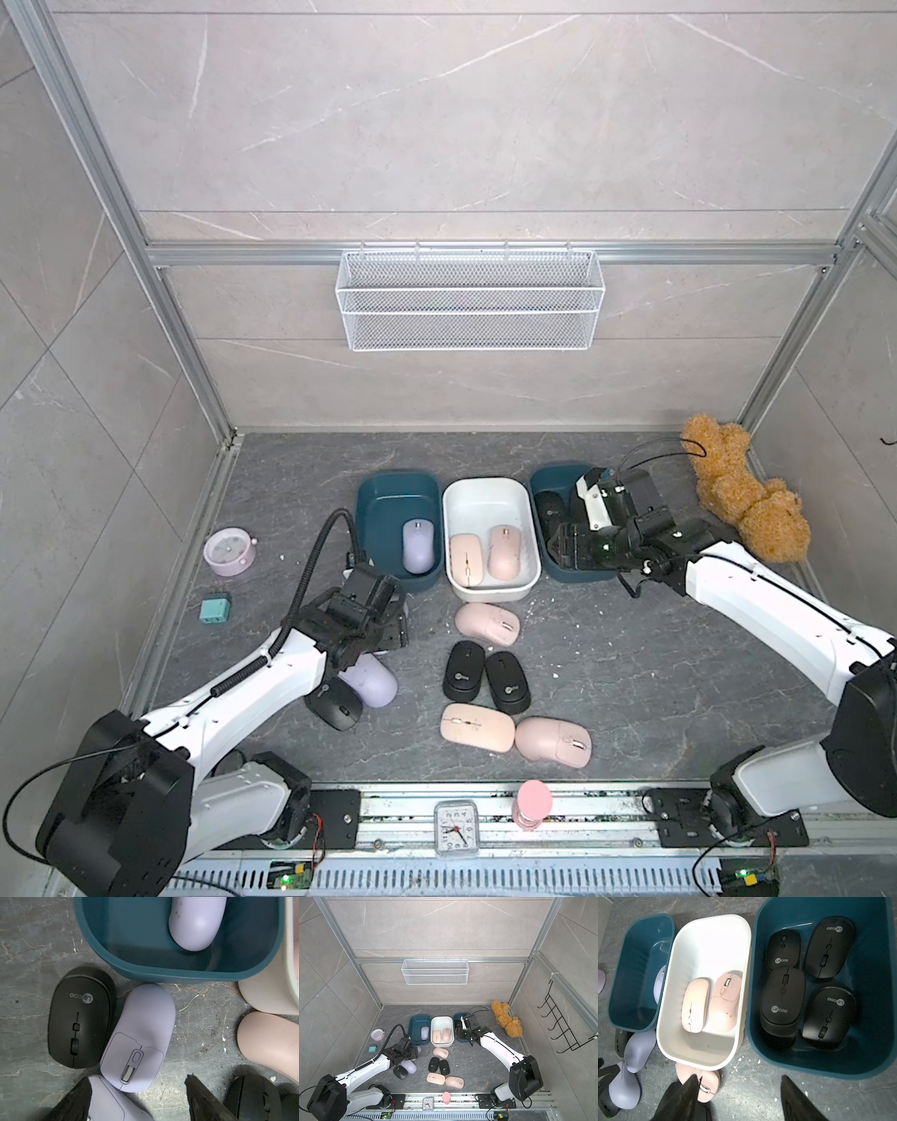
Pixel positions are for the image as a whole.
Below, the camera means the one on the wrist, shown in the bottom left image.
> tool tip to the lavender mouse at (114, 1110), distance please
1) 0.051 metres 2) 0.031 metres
1) 0.051 metres
